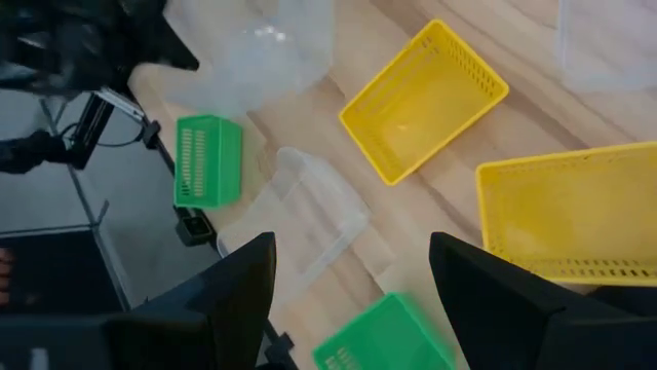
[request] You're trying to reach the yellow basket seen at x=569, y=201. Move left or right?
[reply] right
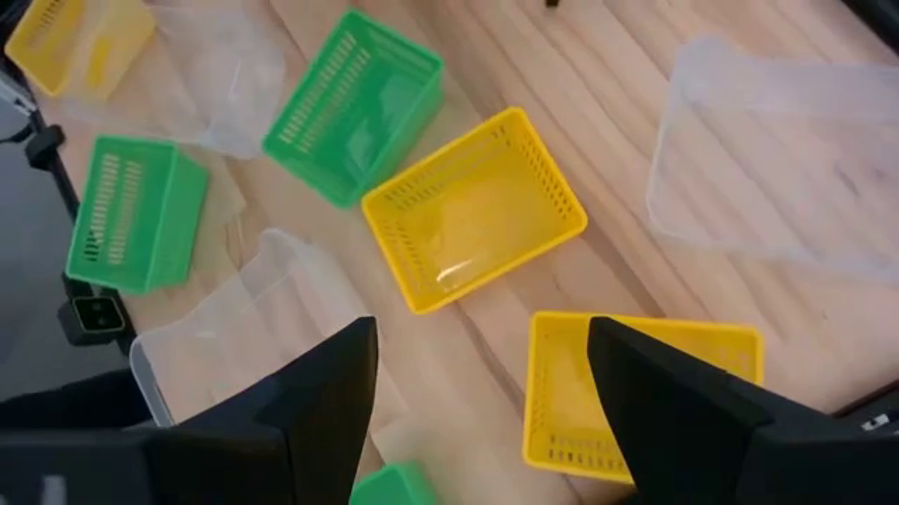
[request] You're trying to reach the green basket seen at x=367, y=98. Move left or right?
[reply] left
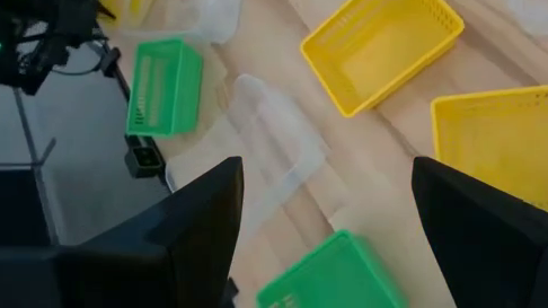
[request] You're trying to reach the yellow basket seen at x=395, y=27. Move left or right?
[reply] right
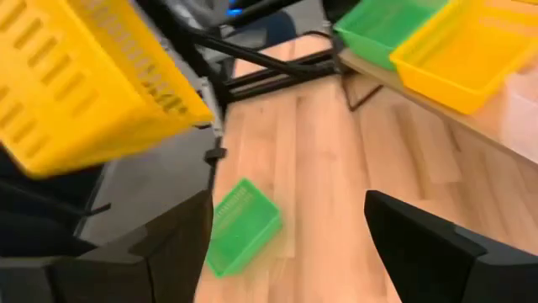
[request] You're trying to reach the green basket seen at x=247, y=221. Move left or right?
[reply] left
